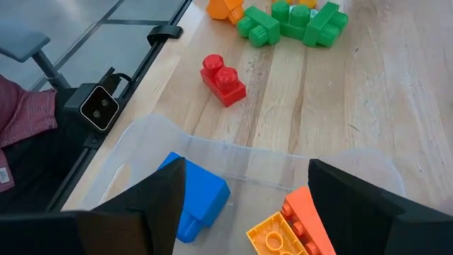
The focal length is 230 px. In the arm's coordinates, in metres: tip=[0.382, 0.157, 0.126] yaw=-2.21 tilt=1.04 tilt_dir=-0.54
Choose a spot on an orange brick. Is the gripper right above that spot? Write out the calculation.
Orange brick: pixel (274, 240)
Where the gripper would land: (260, 222)
Gap right in the picture ≈ 0.009 m
Gap up in the picture ≈ -0.012 m
Picture right, in the arm's axes = (cos(yaw), sin(yaw)) = (cos(-2.21), sin(-2.21)) = (-0.597, -0.803)
Picture up, in the arm's axes = (-sin(yaw), cos(yaw)) = (0.803, -0.597)
Move = gap right × picture right + gap up × picture up = 0.009 × (-0.597, -0.803) + (-0.012) × (0.803, -0.597) = (-0.015, 0.000) m
New position = tip + move = (0.382, 0.157) + (-0.015, 0.000) = (0.367, 0.157) m
Distance to move = √((-0.015)² + 0.000²) = 0.015 m
Lined up (within 0.02 m)? 0.015 < 0.02, so yes
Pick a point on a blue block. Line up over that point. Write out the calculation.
Blue block: pixel (208, 192)
Where the gripper would land: (260, 222)
Gap right in the picture ≈ -0.041 m
Gap up in the picture ≈ 0.023 m
Picture right, in the arm's axes = (cos(yaw), sin(yaw)) = (cos(-2.21), sin(-2.21)) = (-0.597, -0.803)
Picture up, in the arm's axes = (-sin(yaw), cos(yaw)) = (0.803, -0.597)
Move = gap right × picture right + gap up × picture up = -0.041 × (-0.597, -0.803) + 0.023 × (0.803, -0.597) = (0.043, 0.019) m
New position = tip + move = (0.382, 0.157) + (0.043, 0.019) = (0.425, 0.176) m
Distance to move = √(0.043² + 0.019²) = 0.047 m
Lined up already (within 0.02 m)? 0.047 ≥ 0.02, so no
